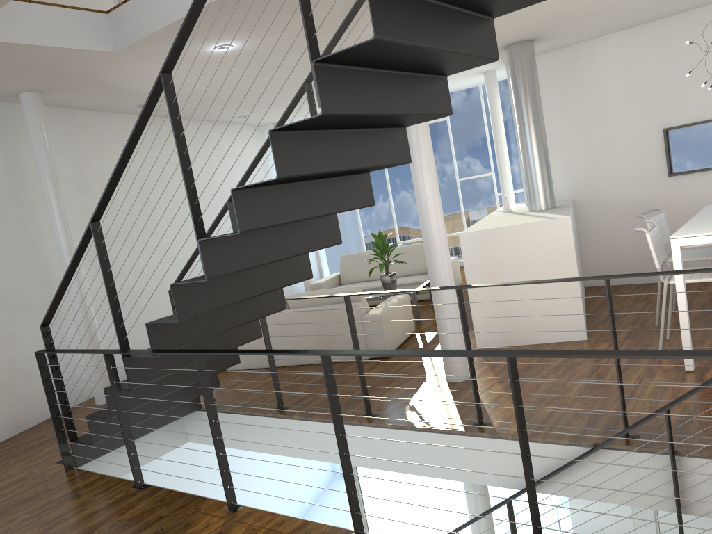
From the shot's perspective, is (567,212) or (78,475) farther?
(567,212)

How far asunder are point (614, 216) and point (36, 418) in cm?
509

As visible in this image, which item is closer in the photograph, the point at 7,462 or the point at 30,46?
the point at 30,46

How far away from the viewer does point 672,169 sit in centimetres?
530

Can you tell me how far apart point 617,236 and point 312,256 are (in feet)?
16.0

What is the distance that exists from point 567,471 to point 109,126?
491cm

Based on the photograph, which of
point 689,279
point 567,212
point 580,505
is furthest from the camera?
point 567,212

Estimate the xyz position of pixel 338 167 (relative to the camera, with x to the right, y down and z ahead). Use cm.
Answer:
(-7, -46, 244)

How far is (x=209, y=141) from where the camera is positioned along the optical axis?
718 cm

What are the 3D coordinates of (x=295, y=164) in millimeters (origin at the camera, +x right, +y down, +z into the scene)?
(-218, -430, 2234)

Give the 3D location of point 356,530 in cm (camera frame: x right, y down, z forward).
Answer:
(0, 89, 223)

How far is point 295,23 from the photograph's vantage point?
4052mm

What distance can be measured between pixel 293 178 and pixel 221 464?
125cm

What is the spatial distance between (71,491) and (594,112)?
500 cm

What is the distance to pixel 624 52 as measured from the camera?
17.2ft

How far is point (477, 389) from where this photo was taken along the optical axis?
3.05 metres

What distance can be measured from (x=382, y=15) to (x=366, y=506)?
3826 mm

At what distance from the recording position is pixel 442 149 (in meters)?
8.65

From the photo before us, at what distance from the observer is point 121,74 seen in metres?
4.49

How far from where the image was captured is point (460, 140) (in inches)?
336

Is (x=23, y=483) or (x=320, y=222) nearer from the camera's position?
(x=320, y=222)

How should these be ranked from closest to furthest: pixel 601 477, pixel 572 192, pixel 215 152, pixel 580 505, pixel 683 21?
pixel 601 477, pixel 580 505, pixel 683 21, pixel 572 192, pixel 215 152

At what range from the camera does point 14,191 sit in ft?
15.3
